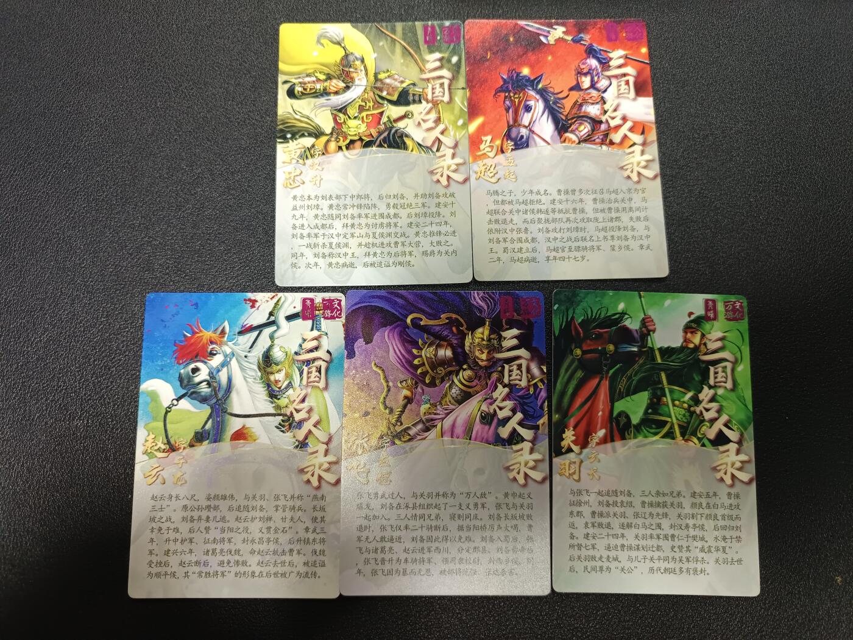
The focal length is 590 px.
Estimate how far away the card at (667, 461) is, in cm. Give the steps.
Opposite edges: (656, 293), (656, 594)
Actual size ≈ 9.2 cm
Size in the image = 594 − 293 = 301 px
Distance = focal length × actual size / size in the image = 590 × 9.2 / 301 = 18.0 cm
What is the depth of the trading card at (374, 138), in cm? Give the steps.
Opposite edges: (374, 23), (374, 284)
Actual size ≈ 8.5 cm
Size in the image = 284 − 23 = 261 px
Distance = focal length × actual size / size in the image = 590 × 8.5 / 261 = 19.2 cm
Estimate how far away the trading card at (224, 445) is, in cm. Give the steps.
Opposite edges: (235, 294), (235, 597)
Actual size ≈ 9.2 cm
Size in the image = 597 − 294 = 303 px
Distance = focal length × actual size / size in the image = 590 × 9.2 / 303 = 17.9 cm
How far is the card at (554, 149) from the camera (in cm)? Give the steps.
Opposite edges: (570, 19), (569, 279)
Actual size ≈ 8.5 cm
Size in the image = √((570 − 569)² + (279 − 19)²) = 260 px
Distance = focal length × actual size / size in the image = 590 × 8.5 / 260 = 19.3 cm
